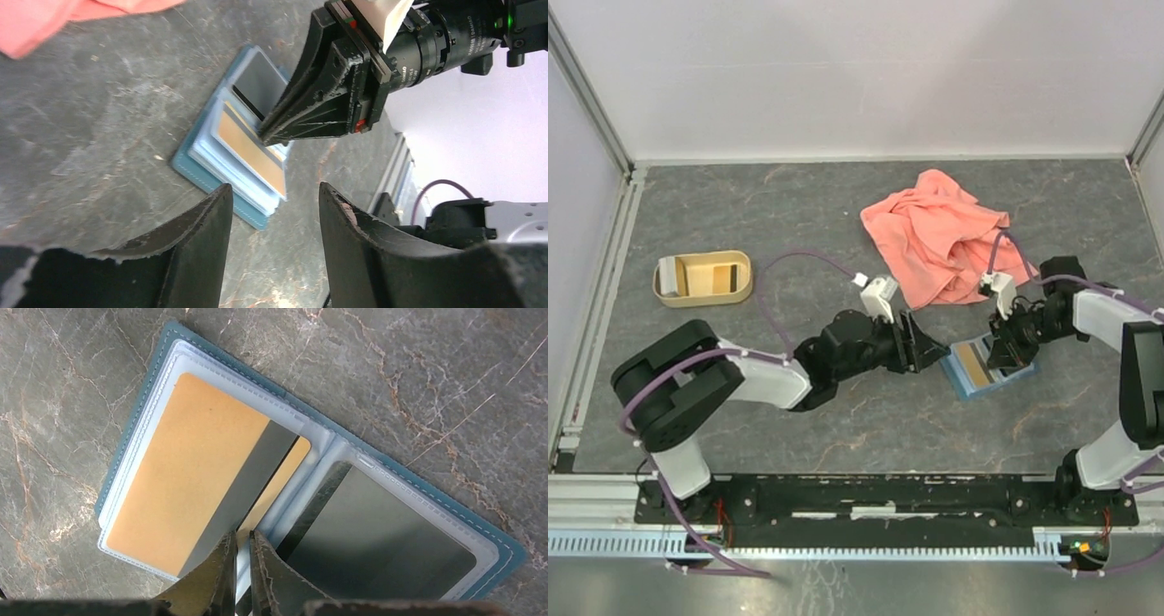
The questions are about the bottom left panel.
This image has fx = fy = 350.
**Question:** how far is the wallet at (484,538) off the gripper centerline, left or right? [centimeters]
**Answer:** 8.1 centimeters right

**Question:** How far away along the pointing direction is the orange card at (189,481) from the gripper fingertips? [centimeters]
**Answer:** 1.1 centimeters

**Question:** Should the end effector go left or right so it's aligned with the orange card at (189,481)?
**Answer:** Left

